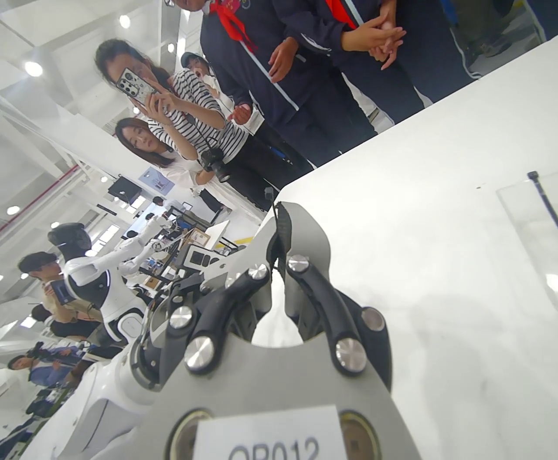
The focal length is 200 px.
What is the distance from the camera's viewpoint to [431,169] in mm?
267

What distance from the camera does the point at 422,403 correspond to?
0.15m

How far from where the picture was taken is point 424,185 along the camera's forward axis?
0.26 metres

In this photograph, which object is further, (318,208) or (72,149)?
(72,149)

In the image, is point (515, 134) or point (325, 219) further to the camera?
point (325, 219)

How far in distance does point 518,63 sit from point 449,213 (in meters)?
0.24

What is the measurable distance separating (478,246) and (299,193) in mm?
432

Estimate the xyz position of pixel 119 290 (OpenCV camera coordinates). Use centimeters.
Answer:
(-111.2, 48.2, 124.0)

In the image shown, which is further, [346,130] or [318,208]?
[346,130]

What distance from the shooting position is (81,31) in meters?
2.49

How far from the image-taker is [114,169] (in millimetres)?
3232

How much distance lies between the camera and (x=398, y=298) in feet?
0.67

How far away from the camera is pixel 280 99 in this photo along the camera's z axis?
2.644 ft

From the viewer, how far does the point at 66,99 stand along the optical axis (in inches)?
114.70

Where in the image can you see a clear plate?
(524, 231)

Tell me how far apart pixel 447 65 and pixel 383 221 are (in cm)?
67.5

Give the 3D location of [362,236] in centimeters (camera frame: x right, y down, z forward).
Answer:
(10.4, 3.2, 29.2)

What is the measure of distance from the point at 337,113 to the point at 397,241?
2.496ft
